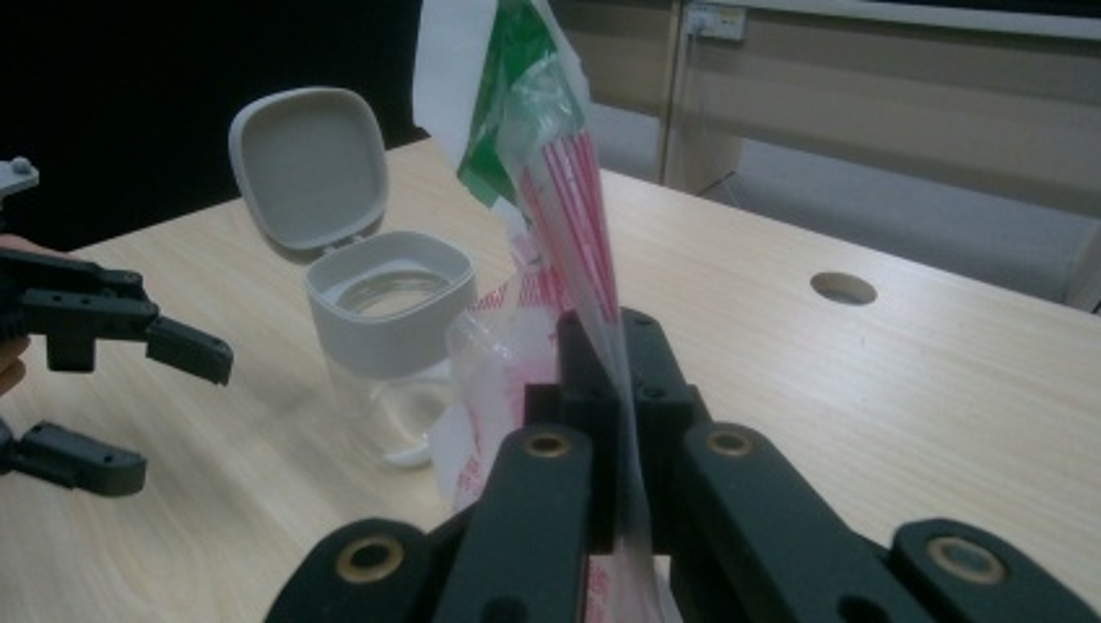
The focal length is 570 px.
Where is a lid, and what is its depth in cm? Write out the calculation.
Pixel: (307, 154)
Edges: (292, 92), (330, 246)
Apparent span = √((330 − 292)² + (246 − 92)²) = 159 px
Actual span ≈ 7.6 cm
Depth = focal length × actual span / apparent span = 570 × 7.6 / 159 = 27.2 cm
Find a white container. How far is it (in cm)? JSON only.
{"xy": [388, 279], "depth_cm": 31.0}
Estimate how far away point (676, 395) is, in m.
0.079
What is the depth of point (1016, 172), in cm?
142.0
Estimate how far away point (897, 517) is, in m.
0.280
